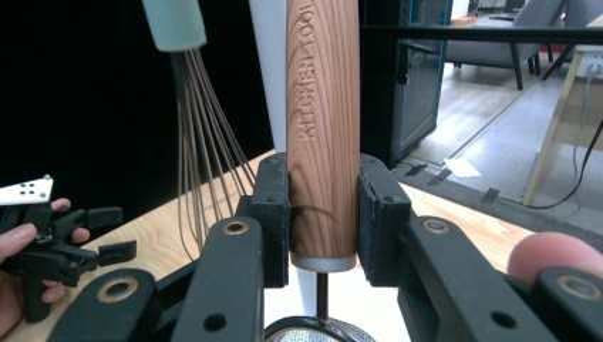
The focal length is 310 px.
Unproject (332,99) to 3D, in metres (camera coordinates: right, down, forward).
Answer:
(0.009, -0.021, 0.090)

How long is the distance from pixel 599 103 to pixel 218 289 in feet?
4.97

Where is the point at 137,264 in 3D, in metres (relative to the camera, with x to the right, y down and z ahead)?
(-0.227, 0.130, 0.428)

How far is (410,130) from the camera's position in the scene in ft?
6.03

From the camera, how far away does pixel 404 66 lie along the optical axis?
143.5 cm

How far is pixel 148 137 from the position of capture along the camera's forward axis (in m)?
1.16

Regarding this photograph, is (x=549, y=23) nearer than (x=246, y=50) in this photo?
No

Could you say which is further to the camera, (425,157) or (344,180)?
(425,157)

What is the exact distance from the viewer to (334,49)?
9.0 cm

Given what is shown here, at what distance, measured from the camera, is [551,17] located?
8.730 ft

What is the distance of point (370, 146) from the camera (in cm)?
164.8

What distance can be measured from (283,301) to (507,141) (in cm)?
212.9

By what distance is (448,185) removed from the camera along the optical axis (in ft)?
5.35

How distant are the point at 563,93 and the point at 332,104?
148.5 centimetres

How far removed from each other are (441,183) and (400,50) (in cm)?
73.8

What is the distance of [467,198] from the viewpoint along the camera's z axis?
1523mm

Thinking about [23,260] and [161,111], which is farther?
[161,111]

